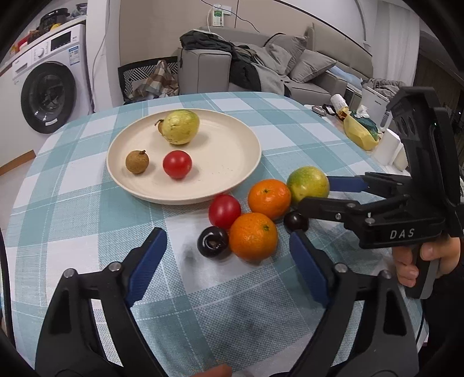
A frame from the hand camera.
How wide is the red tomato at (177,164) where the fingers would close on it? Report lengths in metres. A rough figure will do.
Something like 0.03 m.
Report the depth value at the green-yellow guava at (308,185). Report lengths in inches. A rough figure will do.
Roughly 6 in from the viewpoint.
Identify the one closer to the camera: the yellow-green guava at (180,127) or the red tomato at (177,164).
It's the red tomato.
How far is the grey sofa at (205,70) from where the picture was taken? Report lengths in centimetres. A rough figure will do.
I'd say 78 cm.
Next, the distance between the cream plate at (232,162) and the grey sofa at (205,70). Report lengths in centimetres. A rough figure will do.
Roughly 79 cm.
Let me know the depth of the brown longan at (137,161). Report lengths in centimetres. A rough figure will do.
18 cm, roughly.
